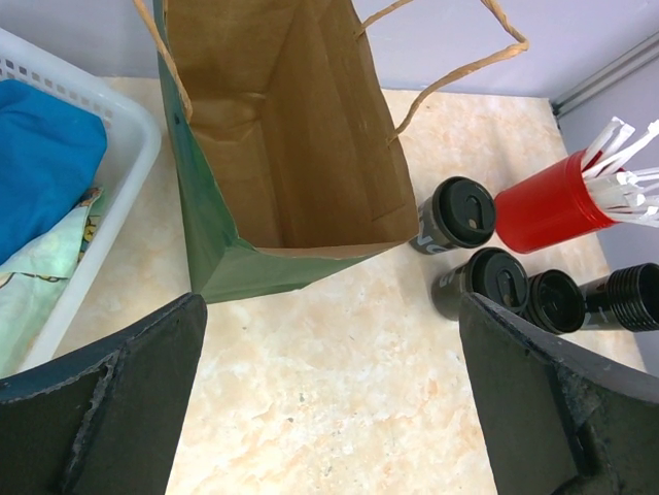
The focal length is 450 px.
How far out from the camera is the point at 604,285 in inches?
24.41

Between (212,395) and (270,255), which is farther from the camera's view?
(212,395)

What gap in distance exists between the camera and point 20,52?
0.36 meters

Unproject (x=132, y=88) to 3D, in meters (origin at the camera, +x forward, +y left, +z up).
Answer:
(0.508, 0.226, 0.182)

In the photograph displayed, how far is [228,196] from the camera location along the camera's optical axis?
0.51 meters

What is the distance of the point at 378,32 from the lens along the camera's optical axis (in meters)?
0.55

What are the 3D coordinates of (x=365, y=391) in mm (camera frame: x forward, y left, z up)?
(519, -41, -168)

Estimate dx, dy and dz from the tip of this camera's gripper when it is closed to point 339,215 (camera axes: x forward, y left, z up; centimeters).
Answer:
(20.6, -0.7, 4.5)

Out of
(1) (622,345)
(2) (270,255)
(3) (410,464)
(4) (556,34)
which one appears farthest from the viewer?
(1) (622,345)

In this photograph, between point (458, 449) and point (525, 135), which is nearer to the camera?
point (458, 449)

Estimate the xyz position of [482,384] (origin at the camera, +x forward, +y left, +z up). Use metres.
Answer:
(0.126, -0.044, -0.039)

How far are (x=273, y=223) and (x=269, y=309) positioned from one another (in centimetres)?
9.8

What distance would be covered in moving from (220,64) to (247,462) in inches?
15.25

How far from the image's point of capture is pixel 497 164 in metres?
0.72

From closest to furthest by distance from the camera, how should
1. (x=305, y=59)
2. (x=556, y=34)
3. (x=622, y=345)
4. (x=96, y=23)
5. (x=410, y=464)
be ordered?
(x=305, y=59)
(x=96, y=23)
(x=410, y=464)
(x=556, y=34)
(x=622, y=345)

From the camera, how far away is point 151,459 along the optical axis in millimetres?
107

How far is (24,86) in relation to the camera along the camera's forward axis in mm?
381

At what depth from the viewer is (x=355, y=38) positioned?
11.25 inches

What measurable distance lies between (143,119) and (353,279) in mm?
296

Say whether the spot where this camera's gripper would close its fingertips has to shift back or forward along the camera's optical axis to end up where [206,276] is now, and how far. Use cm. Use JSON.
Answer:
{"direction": "forward", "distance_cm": 18.1}

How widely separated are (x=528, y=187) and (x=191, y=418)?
0.53 meters

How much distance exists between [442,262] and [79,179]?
1.472ft

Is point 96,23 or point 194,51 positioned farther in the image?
point 96,23

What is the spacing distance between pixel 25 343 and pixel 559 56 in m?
0.80

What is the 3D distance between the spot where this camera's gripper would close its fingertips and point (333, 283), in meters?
0.39

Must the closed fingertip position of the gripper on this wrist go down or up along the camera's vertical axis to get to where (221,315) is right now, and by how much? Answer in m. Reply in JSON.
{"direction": "down", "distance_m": 0.053}

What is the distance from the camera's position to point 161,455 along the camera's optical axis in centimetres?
11.3
